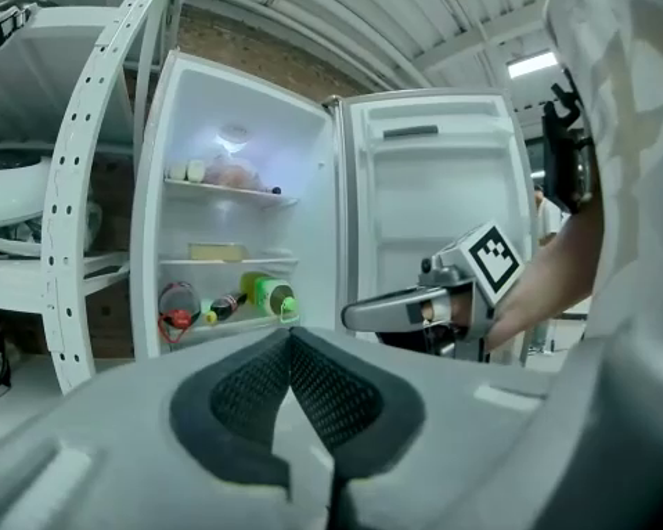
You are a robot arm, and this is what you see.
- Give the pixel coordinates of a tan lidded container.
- column 215, row 251
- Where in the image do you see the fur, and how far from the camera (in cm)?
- No fur in view, so I can't say.
